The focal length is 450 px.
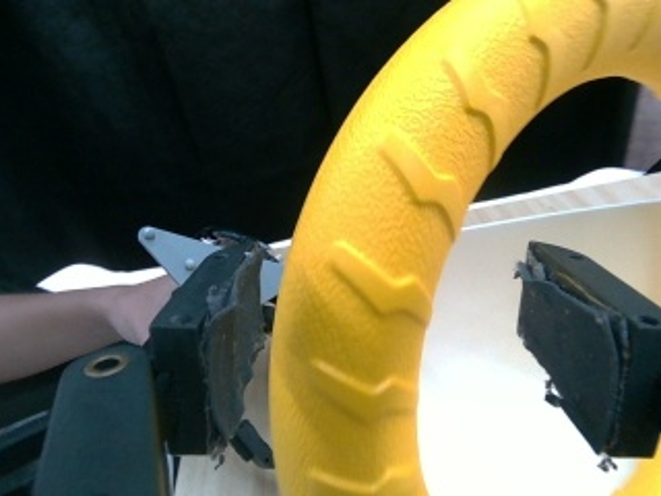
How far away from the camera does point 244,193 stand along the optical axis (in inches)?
53.27

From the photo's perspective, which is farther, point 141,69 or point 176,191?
point 176,191

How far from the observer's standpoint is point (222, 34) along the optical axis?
108.2 cm

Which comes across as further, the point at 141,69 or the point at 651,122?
the point at 651,122

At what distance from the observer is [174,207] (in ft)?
4.500

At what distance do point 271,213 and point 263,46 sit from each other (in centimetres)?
48.9

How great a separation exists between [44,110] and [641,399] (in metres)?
1.408

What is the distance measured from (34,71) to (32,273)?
0.632 meters

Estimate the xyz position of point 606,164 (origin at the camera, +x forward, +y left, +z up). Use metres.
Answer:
(1.463, -0.932, 0.283)

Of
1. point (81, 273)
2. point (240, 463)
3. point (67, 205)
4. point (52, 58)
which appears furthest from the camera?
point (81, 273)

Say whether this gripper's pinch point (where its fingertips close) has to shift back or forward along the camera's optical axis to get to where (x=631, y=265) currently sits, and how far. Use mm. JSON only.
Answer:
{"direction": "forward", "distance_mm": 129}

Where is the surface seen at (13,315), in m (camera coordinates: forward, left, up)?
(0.405, 0.277, -0.059)

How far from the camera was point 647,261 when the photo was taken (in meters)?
0.238

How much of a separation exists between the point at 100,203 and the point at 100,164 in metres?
0.141

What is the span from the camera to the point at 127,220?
1.403 m

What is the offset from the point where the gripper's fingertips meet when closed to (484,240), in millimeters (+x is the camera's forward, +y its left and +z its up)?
(136, -72, 10)

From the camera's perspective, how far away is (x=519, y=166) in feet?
4.774

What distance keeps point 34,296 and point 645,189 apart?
0.647 metres

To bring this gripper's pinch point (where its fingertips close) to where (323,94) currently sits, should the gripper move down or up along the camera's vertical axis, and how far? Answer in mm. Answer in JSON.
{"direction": "up", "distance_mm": 428}

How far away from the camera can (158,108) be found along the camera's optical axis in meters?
1.172

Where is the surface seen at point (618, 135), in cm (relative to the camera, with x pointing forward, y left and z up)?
(138.8, -92.6, 36.2)

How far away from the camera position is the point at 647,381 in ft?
0.219

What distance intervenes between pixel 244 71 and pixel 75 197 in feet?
2.105

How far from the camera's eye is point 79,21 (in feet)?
3.426

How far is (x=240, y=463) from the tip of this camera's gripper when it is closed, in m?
0.268

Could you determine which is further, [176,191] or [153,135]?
[176,191]

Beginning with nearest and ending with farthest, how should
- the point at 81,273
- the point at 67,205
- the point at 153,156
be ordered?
the point at 153,156 → the point at 67,205 → the point at 81,273
